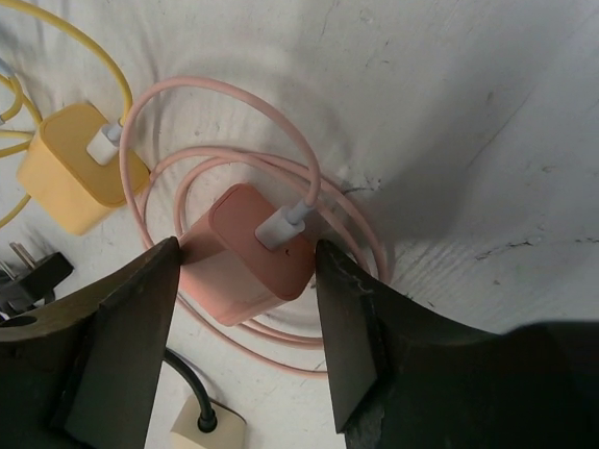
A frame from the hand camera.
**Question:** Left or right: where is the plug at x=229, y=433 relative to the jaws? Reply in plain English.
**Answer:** Confirmed: left.

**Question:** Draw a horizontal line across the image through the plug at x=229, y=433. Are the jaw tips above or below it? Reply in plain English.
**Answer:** In the image, the jaw tips are above the plug at x=229, y=433.

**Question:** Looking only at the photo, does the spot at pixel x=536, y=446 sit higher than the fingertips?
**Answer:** No.

